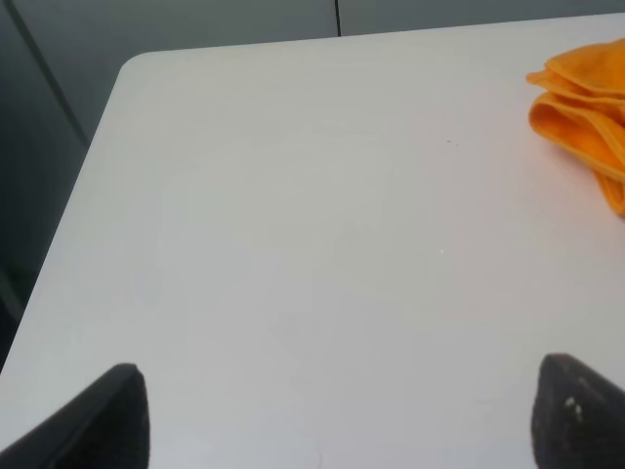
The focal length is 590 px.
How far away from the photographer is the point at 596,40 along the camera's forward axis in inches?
24.30

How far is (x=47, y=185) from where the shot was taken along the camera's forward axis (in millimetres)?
1017

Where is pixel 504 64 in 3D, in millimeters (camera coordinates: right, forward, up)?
(197, 610, 170)

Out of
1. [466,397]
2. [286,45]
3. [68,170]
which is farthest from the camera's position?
[68,170]

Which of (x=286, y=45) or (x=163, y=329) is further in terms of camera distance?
(x=286, y=45)

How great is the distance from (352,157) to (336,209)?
0.212 ft

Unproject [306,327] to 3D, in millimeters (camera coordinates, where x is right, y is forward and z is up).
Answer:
(-4, 436, -71)

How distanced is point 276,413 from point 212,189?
0.736 feet

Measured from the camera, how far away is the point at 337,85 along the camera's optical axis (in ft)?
2.030

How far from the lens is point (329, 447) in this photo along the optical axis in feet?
1.240

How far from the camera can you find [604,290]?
43.2 cm

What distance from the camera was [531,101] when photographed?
1.874ft

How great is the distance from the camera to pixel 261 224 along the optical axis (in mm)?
506

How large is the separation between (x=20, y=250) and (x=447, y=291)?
0.973 metres

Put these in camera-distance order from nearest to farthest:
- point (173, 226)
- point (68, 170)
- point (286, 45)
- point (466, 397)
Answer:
point (466, 397), point (173, 226), point (286, 45), point (68, 170)

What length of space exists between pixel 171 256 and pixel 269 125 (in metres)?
0.175

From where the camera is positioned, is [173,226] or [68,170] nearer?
[173,226]

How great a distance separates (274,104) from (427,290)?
0.886ft

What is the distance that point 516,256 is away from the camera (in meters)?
0.459

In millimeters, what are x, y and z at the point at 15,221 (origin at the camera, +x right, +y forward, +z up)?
(-538, 1090, 19)

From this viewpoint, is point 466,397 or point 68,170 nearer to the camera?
point 466,397

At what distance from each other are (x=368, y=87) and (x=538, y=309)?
0.963 ft

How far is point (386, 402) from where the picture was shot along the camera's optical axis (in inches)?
15.50
